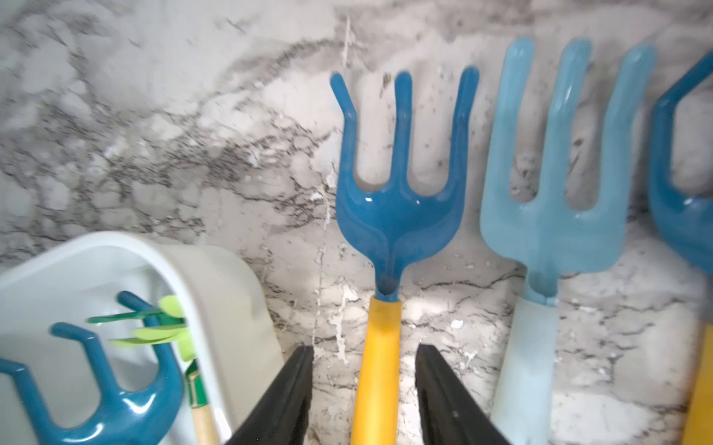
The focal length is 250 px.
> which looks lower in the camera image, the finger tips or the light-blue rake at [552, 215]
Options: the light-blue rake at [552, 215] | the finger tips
the finger tips
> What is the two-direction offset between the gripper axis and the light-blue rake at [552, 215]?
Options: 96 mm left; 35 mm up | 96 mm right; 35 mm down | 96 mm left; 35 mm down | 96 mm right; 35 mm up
96 mm right; 35 mm up
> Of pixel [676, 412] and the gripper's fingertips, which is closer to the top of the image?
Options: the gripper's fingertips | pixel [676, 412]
the gripper's fingertips
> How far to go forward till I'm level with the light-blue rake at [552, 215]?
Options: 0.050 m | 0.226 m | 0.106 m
0.050 m
